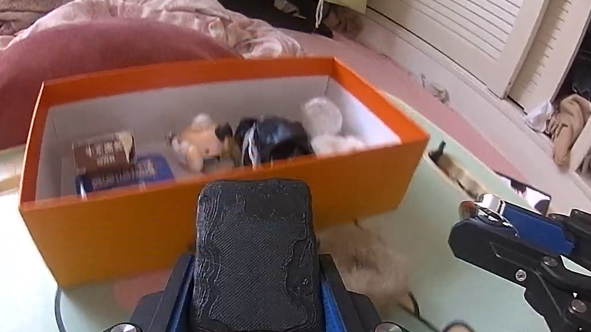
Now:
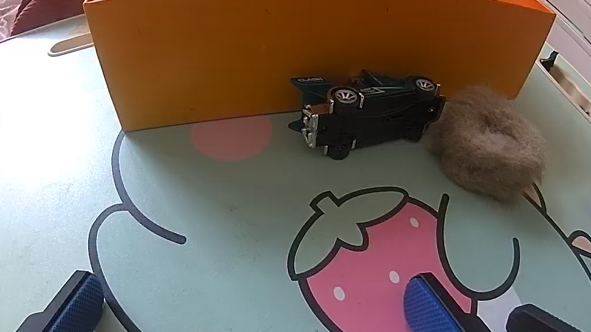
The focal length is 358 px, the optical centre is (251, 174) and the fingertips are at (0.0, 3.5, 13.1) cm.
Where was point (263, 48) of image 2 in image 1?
[164, 233]
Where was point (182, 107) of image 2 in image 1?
[104, 271]
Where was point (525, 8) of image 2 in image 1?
[395, 146]
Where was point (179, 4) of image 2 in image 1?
[94, 215]
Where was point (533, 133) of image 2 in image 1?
[397, 261]
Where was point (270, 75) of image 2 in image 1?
[172, 244]
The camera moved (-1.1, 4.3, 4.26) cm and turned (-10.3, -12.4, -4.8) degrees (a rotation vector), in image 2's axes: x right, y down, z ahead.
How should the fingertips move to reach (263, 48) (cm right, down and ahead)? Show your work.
Match in image 1: (164, 233)
Lens distortion: small
Without the rotation = (164, 233) rotated by (10.3, 12.4, 4.8) degrees = (242, 163)
Disparity in y = 163 - 48 = 115 px
Pixels from centre = 163 - 174 = -11 px
Depth = (focal length * move down - pixels from centre * move ahead) / disparity = (358 * 4.3 - (-11) * 4.26) / 115 = (1539.4 - (-46.86)) / 115 = 1586.26 / 115 = 13.8 cm
Right of the camera ≈ 0.5 cm
Down from the camera ≈ -5.1 cm
From the fingertips = (right, down, depth) - fingertips = (0.5, -5.1, 13.8) - (0.0, 3.5, 13.1) = (0.5, -8.6, 0.7) cm
If I closed now, would that point be between the fingertips? no
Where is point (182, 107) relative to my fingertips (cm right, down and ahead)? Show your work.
Match in image 1: (104, 271)
Lens distortion: too large to triangulate
Estimated depth ≈ 15.4 cm
Right of the camera = (x - centre x) * depth / focal length = (182 - 251) * 15.4 / 358 = -3.0 cm
Down from the camera = (y - centre y) * depth / focal length = (107 - 174) * 15.4 / 358 = -2.9 cm
From the fingertips = (right, down, depth) - fingertips = (-3.0, -2.9, 15.4) - (0.0, 3.5, 13.1) = (-3.0, -6.4, 2.3) cm
If I closed now, would that point be between the fingertips? no
